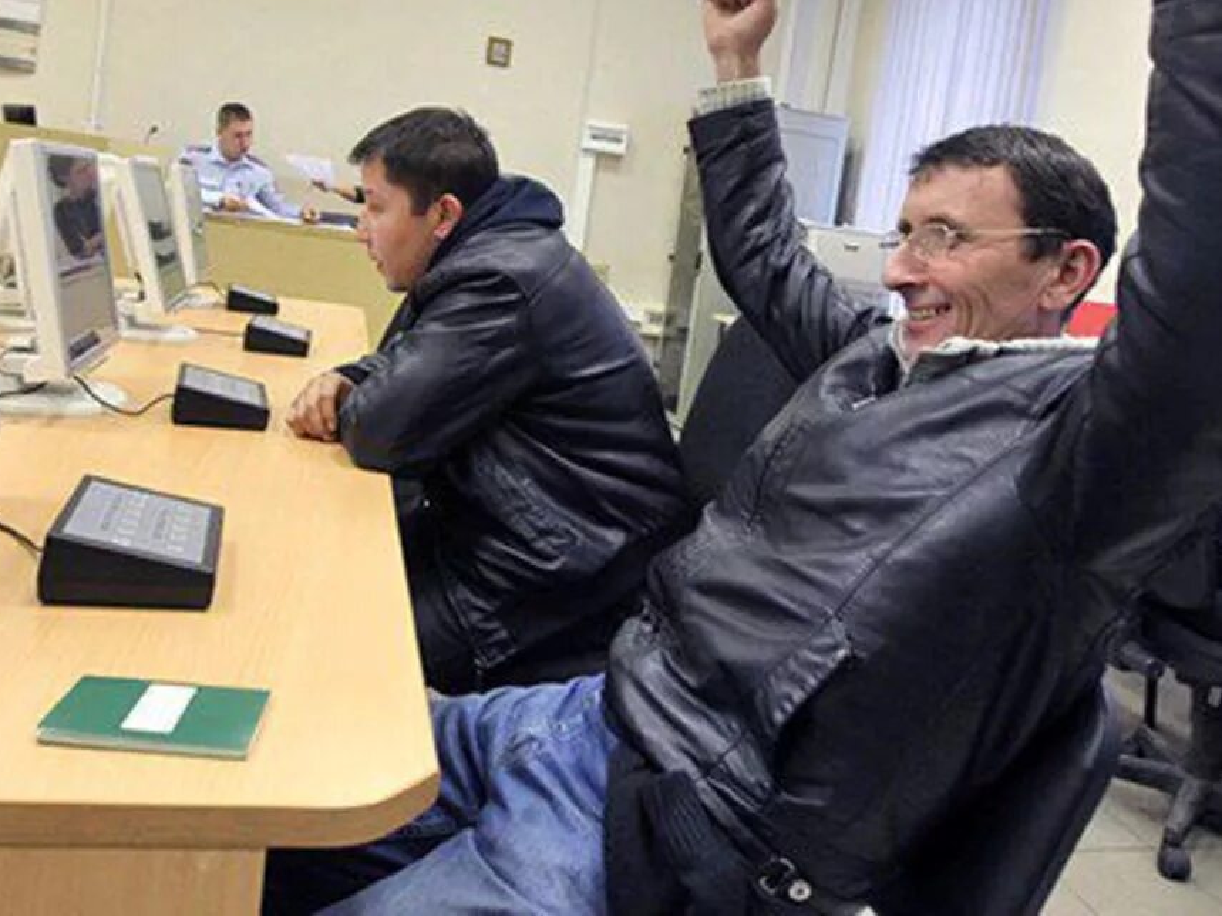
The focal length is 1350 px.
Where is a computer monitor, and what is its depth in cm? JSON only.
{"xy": [50, 279], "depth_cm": 159.6}
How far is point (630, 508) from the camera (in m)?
1.708
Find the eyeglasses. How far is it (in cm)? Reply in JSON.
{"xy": [955, 236], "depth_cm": 122.4}
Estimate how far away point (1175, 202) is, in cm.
91.3
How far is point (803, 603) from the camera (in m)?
1.083
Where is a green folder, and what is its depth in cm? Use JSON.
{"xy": [155, 716], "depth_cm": 90.2}
